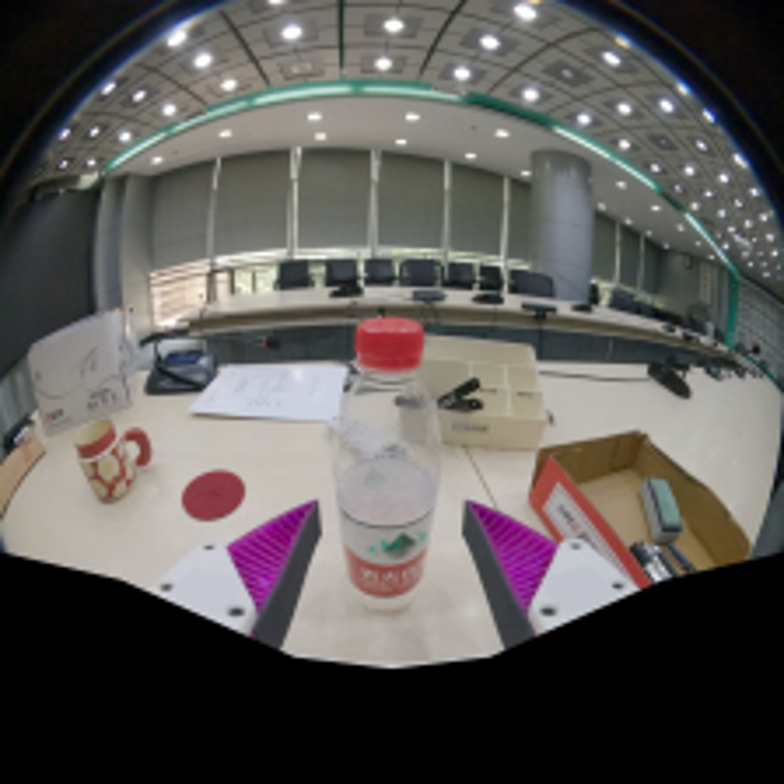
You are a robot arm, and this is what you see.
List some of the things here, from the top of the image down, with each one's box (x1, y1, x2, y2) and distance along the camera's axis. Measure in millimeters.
- black office chair: [364, 259, 399, 287]; 4578 mm
- black office chair: [273, 259, 315, 290]; 4257 mm
- black office chair: [399, 259, 441, 287]; 4669 mm
- black office chair: [326, 259, 360, 287]; 4448 mm
- black office chair: [444, 262, 476, 290]; 4958 mm
- black office chair: [480, 266, 504, 290]; 5484 mm
- black office chair: [508, 270, 556, 298]; 2951 mm
- black office chair: [609, 290, 637, 315]; 2950 mm
- plastic water bottle: [332, 318, 441, 609]; 144 mm
- beige compartment organizer: [420, 336, 546, 452]; 450 mm
- white paper sheet: [189, 364, 346, 420]; 563 mm
- black clip: [438, 378, 483, 413]; 397 mm
- red round coaster: [182, 472, 245, 522]; 317 mm

